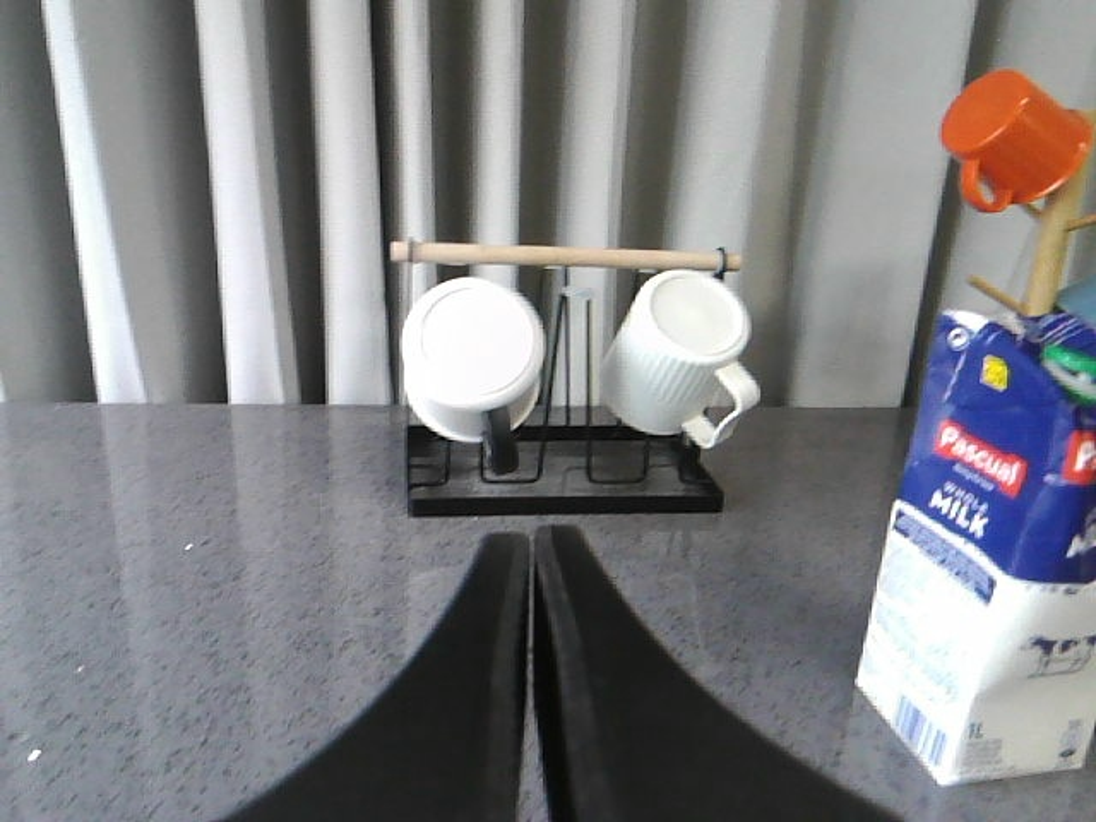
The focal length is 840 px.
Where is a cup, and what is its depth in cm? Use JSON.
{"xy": [682, 334], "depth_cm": 52.6}
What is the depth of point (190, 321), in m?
0.725
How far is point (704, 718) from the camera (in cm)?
7.0
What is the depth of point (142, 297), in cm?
68.5
